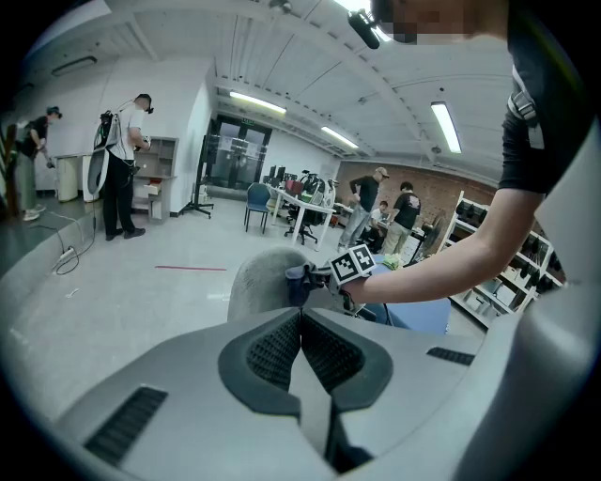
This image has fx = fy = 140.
Does pixel column 186, row 302 lie beyond 0.6 m of the camera?
(A) Yes
(B) No
A

How far away from the viewer does the cloth at column 299, row 279 sit?
(A) 0.7 m
(B) 0.1 m
(C) 0.4 m
(D) 0.2 m
C

From where this photo was taken, how far away is pixel column 346, row 209?
(A) 8.1 m
(B) 4.5 m
B

Camera-to-pixel column 242, row 267 range?
(A) 0.2 m
(B) 0.3 m
B

